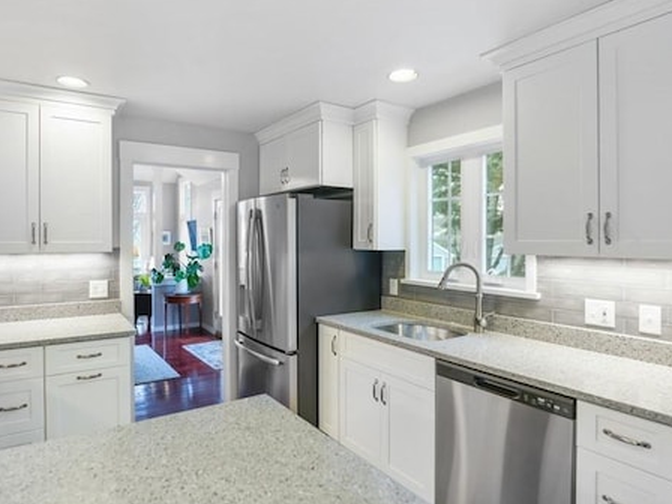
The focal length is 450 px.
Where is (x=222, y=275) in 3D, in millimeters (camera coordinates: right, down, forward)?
(-934, 188, 3594)

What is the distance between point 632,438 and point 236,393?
261cm

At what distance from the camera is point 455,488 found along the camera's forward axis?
6.97ft

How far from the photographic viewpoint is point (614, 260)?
218 cm

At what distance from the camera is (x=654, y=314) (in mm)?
2035

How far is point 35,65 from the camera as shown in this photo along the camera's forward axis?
203 cm

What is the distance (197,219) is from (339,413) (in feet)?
14.8

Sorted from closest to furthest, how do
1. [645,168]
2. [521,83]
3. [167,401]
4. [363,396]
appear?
[645,168] < [521,83] < [363,396] < [167,401]

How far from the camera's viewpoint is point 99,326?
249cm

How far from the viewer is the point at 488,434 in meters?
1.97

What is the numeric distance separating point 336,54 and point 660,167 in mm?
1357

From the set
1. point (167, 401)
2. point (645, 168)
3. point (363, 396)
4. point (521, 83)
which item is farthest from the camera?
point (167, 401)

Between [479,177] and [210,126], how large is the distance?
6.44 feet

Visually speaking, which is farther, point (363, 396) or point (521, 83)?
point (363, 396)

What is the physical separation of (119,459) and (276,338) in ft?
6.43

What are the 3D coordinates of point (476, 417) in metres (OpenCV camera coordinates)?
(0.58, 0.70, 2.02)

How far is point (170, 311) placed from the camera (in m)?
6.47

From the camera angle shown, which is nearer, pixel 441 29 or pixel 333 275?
pixel 441 29

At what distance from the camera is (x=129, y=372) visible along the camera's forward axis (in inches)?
95.6

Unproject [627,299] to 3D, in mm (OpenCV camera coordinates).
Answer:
(1248, 201, 2127)

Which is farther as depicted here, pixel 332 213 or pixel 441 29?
pixel 332 213

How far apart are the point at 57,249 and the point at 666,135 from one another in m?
2.91

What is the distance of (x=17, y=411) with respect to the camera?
2.09 metres
